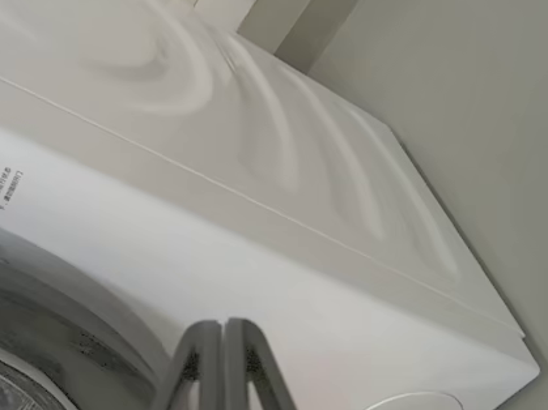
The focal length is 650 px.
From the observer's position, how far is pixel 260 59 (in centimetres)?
79.3

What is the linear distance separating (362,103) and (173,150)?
25.06 inches

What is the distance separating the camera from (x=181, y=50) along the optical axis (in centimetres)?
63.0

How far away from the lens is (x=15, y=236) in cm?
38.1

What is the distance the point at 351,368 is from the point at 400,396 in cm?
6.2

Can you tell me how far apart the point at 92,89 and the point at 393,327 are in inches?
10.85

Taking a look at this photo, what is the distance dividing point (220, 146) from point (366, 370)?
20.8cm

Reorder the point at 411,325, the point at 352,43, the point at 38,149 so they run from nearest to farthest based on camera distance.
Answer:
1. the point at 38,149
2. the point at 411,325
3. the point at 352,43

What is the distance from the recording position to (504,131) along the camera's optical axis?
753 millimetres

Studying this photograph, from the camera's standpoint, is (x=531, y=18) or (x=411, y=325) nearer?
(x=411, y=325)

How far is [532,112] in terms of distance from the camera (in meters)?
0.73

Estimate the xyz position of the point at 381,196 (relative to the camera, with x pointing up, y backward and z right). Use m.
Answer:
(0.006, -0.647, 0.103)

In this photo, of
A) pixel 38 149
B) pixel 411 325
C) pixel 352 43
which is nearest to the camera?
pixel 38 149

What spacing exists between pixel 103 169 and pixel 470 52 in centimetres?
62.6

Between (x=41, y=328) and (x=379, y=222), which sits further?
(x=379, y=222)

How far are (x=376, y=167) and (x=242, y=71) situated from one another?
0.581 feet

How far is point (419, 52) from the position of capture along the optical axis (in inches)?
37.90

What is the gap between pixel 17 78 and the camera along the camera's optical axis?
0.39 m

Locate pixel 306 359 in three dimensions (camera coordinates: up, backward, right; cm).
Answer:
(-11.9, -48.3, 2.5)

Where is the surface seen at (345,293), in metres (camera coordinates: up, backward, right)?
(-0.063, -0.452, 0.050)

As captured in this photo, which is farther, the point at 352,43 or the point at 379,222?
the point at 352,43

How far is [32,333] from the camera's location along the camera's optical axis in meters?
0.37

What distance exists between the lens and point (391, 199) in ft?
2.15
